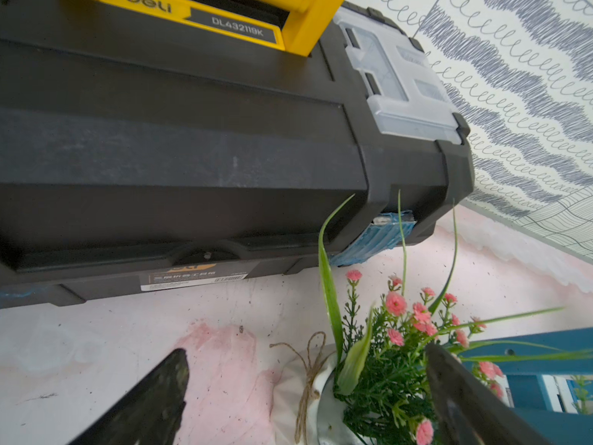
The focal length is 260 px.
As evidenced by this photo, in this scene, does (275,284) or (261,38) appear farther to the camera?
(275,284)

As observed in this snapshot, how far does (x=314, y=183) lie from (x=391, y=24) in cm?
19.8

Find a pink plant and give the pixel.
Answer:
(395, 350)

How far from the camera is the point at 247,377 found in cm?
23.3

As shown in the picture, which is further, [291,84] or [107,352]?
[107,352]

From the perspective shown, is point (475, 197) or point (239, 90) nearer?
point (239, 90)

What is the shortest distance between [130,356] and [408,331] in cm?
21.3

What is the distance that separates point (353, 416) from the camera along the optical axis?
0.579 feet

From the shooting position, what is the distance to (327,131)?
0.134m

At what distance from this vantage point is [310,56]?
159mm

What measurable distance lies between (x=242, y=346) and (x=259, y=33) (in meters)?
0.232

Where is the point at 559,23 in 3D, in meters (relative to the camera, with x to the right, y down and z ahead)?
(0.295, -0.208, 0.268)

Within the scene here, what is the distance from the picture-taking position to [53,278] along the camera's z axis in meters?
0.134

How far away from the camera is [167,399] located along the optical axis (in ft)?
0.275

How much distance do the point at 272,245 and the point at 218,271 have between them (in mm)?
66

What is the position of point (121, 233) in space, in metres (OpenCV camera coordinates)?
(-0.084, 0.005, 0.129)

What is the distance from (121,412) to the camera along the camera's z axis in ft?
0.225

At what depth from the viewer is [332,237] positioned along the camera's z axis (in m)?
0.178
